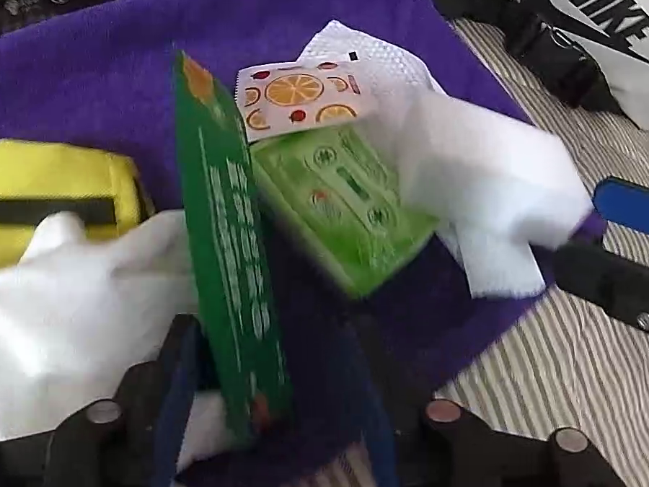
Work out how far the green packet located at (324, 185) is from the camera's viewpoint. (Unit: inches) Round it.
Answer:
Around 7 inches.
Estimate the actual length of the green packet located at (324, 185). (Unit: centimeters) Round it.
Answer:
Around 7 centimeters.
